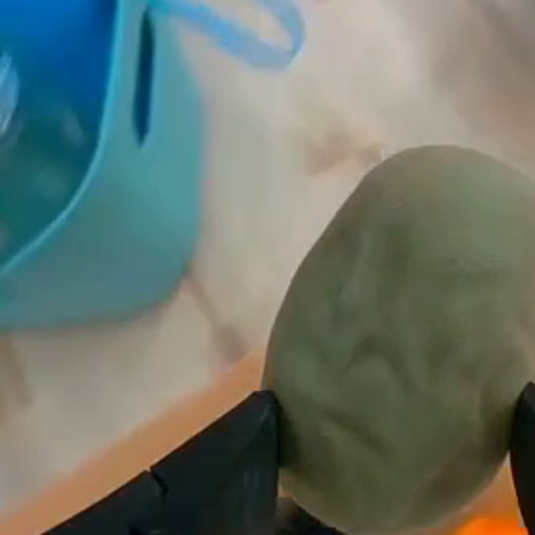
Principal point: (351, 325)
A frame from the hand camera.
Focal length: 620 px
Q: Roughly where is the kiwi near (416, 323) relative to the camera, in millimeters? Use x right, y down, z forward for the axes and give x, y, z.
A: (11, 1, 104)
